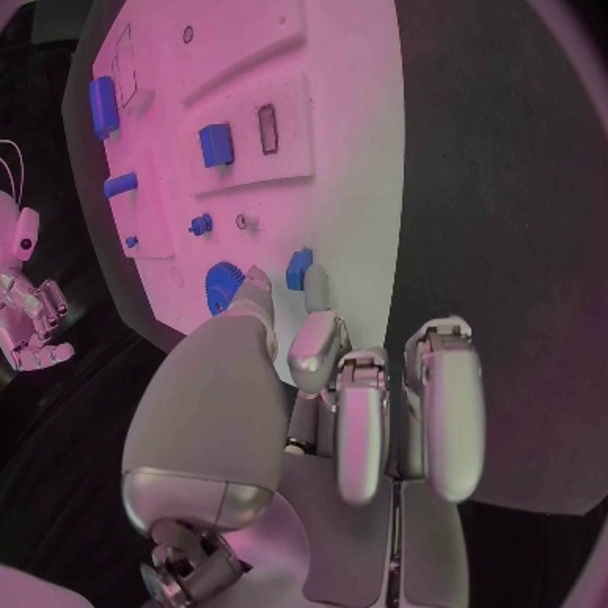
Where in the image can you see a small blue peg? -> [300, 271]
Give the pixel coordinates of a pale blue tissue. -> I'd need a view that shows the pale blue tissue, and this one doesn't.
